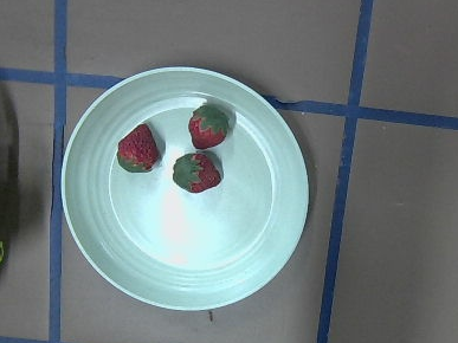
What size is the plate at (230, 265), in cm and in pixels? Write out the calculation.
True size: about 19.8 cm
Edge pixels: (72, 132), (296, 244)
Apparent size = sqrt((296 - 72)^2 + (244 - 132)^2) = 250 px
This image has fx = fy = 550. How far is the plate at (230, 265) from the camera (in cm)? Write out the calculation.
Depth = focal length * true size / apparent size = 550 * 19.8 / 250 = 43.6 cm
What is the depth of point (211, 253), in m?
0.477
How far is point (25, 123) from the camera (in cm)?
45.6
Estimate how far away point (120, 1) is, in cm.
43.8
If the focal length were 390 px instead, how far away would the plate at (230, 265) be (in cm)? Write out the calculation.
Depth = focal length * true size / apparent size = 390 * 19.8 / 250 = 30.9 cm
